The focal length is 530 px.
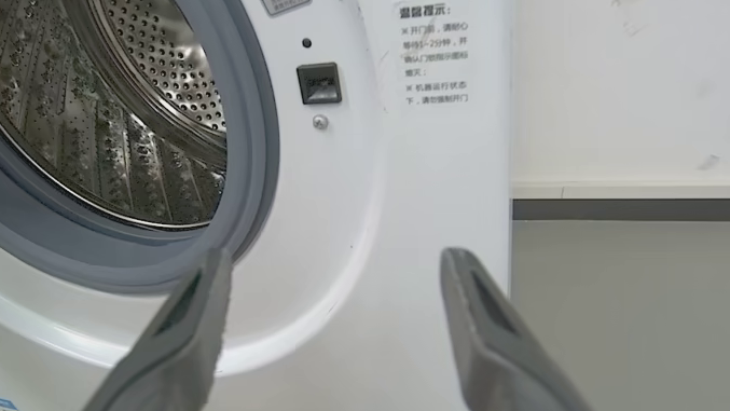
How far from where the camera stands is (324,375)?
400mm

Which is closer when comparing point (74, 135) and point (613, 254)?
point (74, 135)

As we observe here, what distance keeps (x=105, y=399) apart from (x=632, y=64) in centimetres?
87.1

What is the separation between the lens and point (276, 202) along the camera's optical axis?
1.131 feet

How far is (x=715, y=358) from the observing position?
0.670 m

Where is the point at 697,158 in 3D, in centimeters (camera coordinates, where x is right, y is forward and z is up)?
(50.8, 84.4, 7.2)

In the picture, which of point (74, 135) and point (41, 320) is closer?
point (41, 320)

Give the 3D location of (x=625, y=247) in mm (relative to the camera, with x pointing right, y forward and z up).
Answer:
(416, 870, -68)

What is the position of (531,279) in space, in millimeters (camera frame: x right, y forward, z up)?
(259, 842, -117)

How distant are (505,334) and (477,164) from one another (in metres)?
0.199

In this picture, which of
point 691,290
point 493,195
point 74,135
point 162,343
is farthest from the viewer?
point 691,290

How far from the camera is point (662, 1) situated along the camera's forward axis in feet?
2.449

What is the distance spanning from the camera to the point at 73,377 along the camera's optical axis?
494mm

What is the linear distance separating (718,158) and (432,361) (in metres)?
0.701

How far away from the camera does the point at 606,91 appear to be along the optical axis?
827 millimetres

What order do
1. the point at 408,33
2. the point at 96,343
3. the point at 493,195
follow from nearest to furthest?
1. the point at 408,33
2. the point at 493,195
3. the point at 96,343

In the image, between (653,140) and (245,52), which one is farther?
(653,140)

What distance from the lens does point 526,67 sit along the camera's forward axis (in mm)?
836

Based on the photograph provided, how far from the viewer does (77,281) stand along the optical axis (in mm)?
440

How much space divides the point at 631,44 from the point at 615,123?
12.1 centimetres

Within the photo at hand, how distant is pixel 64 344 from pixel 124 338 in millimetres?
65

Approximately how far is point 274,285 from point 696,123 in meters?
0.728

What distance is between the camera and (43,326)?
18.86 inches
